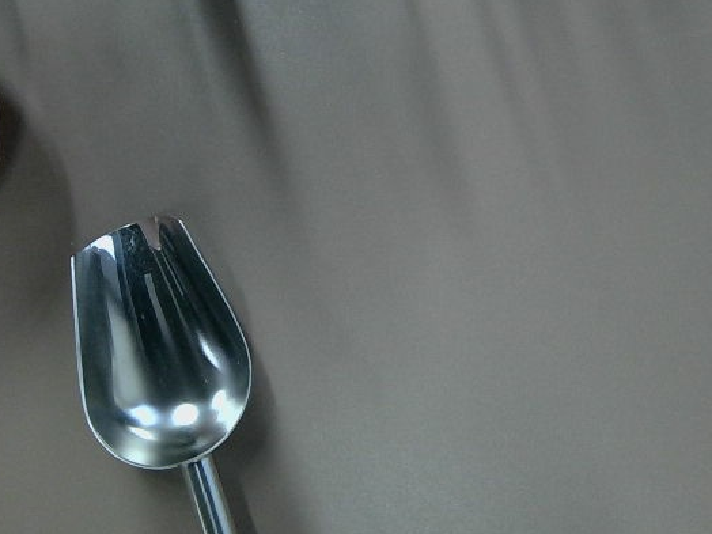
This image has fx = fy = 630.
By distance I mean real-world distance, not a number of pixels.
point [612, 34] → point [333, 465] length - 32.2 cm
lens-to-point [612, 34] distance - 39.3 cm
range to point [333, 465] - 39.2 cm
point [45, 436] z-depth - 39.2 cm
